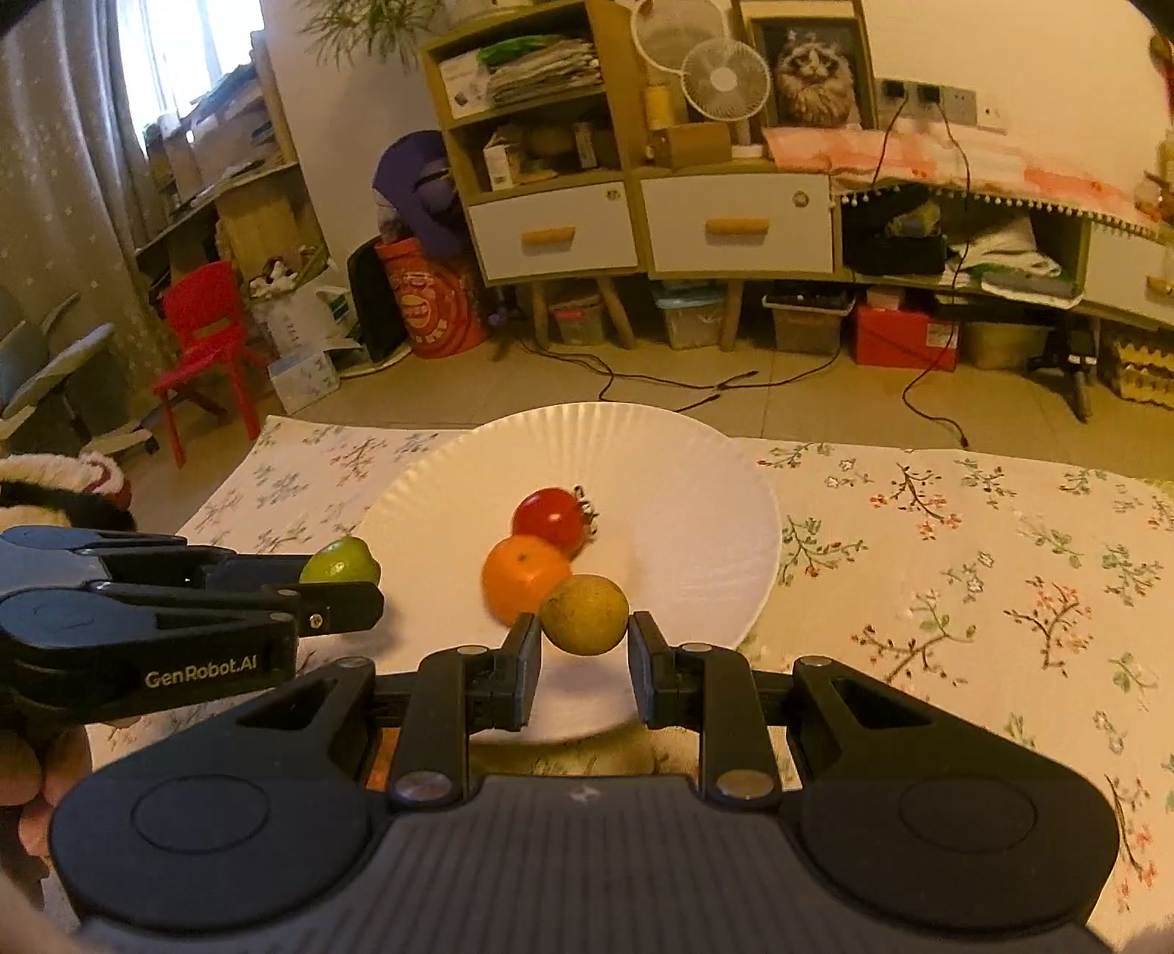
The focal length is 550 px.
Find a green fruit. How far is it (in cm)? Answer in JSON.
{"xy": [338, 561], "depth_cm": 19.4}
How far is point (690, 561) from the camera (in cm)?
24.7
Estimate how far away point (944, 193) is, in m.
0.697
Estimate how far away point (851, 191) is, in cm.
76.3
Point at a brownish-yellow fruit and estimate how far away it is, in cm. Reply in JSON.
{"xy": [585, 615], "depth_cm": 14.5}
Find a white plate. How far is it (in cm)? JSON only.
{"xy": [682, 514], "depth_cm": 26.8}
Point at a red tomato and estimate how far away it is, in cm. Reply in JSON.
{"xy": [551, 514], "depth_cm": 26.4}
